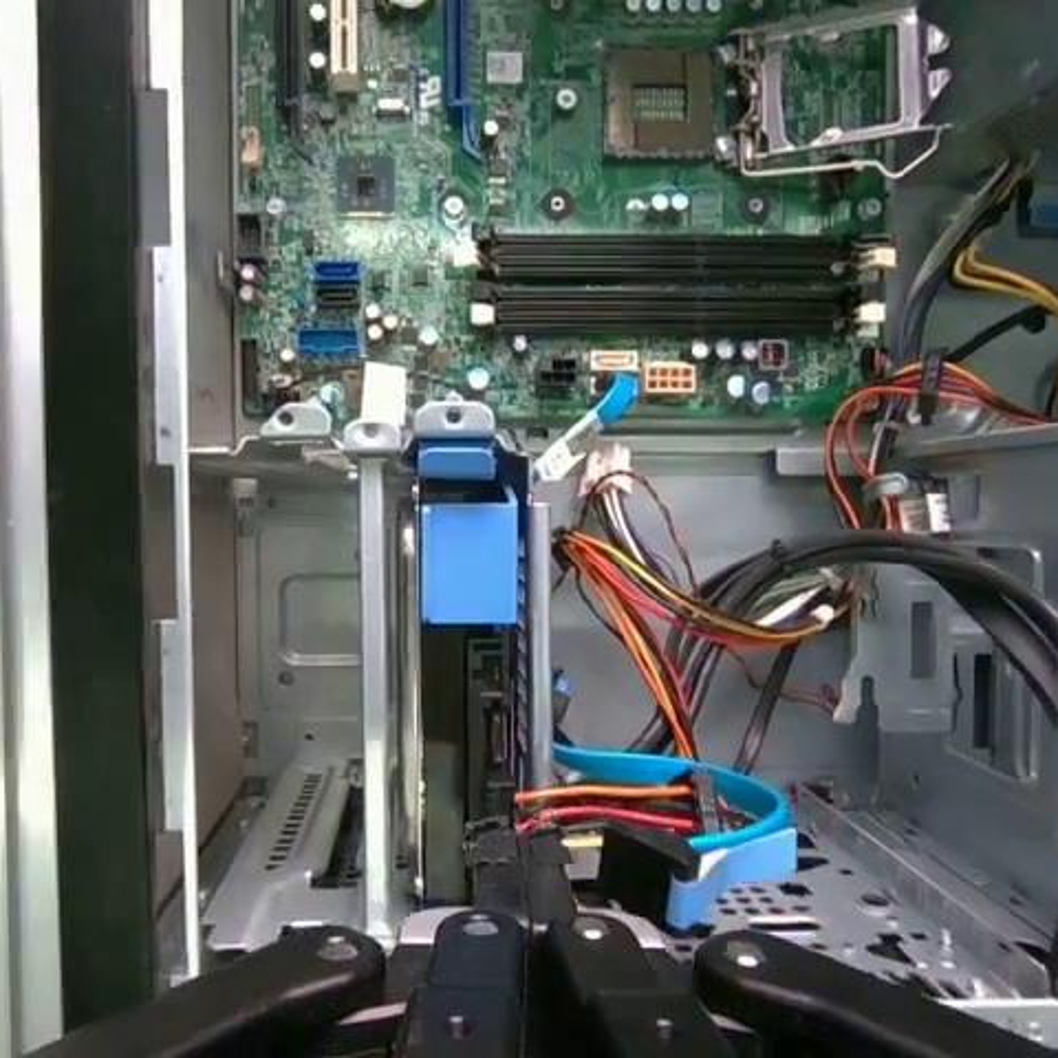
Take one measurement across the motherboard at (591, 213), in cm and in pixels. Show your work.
Real span ~ 24.1 cm
Edge pixels: (236, 213), (882, 213)
Span in pixels = 882 - 236 = 646 px
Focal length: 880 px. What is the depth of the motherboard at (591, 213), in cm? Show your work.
Distance from the camera = focal length * real span / span in pixels = 880 * 24.1 / 646 = 32.8 cm
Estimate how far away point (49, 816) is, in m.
0.35
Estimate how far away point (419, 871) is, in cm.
19.9
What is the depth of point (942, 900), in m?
0.24
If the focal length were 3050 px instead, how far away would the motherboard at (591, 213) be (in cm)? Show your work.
Distance from the camera = focal length * real span / span in pixels = 3050 * 24.1 / 646 = 113.8 cm
